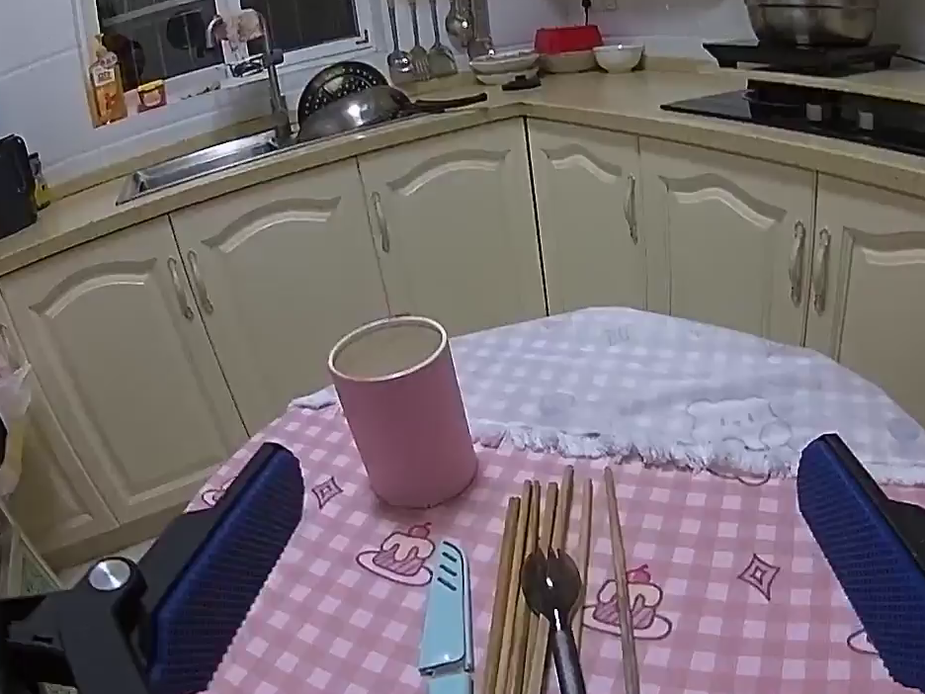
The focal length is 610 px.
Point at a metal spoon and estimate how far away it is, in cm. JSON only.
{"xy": [548, 578], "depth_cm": 31.3}
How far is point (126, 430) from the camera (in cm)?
109.6
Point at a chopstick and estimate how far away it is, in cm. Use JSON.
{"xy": [621, 565], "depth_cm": 32.8}
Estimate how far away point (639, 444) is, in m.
0.42
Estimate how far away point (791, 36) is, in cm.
104.2
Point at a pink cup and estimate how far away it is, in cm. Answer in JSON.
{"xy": [395, 378], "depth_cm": 35.1}
